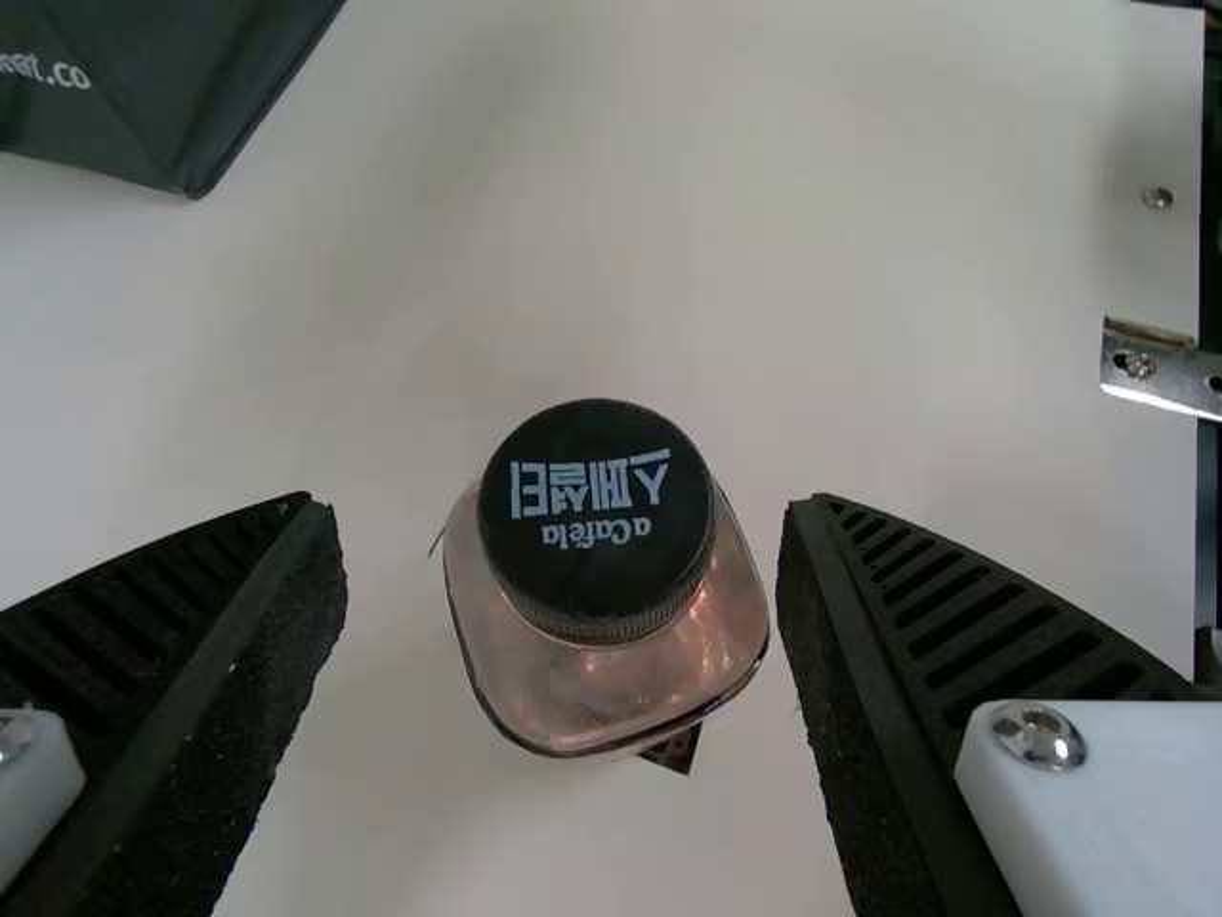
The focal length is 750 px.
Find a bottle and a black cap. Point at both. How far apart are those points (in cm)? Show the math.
Bottle: pixel (608, 606), depth ≈ 11.3 cm
Black cap: pixel (596, 491), depth ≈ 12.1 cm
Difference across the image ≈ 1.7 cm
Depth difference = 12.1 - 11.3 = 0.8 cm
Distance = √(difference across the image² + depth difference²) = √(1.7² + 0.8²) = 1.9 cm
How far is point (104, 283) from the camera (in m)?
0.342
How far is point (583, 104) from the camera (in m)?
0.386
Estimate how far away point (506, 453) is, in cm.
12.3
